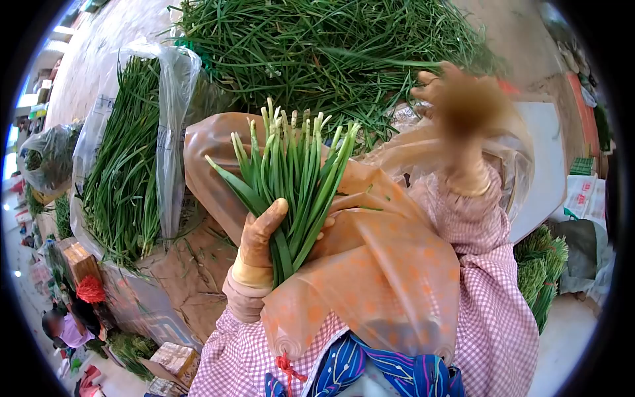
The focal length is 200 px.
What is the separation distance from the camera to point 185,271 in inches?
29.89

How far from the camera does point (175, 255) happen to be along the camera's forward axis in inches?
29.11

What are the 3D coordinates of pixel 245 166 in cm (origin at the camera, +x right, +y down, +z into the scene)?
(-7.7, -4.0, 22.4)

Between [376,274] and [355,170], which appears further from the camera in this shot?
[355,170]

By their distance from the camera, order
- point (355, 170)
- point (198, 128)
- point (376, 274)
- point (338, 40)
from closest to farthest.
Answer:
point (376, 274), point (198, 128), point (355, 170), point (338, 40)

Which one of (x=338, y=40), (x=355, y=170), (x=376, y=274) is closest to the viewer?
(x=376, y=274)

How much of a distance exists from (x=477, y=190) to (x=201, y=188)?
35.9 centimetres

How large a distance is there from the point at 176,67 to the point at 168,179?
0.816 feet

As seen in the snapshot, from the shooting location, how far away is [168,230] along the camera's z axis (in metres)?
0.370

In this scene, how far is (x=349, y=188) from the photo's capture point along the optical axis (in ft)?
1.108

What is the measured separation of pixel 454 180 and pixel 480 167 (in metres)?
0.041

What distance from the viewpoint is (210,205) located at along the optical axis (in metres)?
0.274

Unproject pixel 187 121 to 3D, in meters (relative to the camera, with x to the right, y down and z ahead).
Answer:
(-0.275, -0.175, 0.363)

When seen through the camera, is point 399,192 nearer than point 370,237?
No

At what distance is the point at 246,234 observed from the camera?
0.223 meters

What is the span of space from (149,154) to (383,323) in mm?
532

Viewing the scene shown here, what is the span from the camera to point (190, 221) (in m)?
0.497

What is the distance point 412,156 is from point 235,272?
406mm

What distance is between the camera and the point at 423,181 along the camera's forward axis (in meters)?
0.359

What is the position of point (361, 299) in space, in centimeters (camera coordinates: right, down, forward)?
(4.3, 8.6, 15.9)

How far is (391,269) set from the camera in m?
0.177

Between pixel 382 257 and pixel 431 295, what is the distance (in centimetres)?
6.8
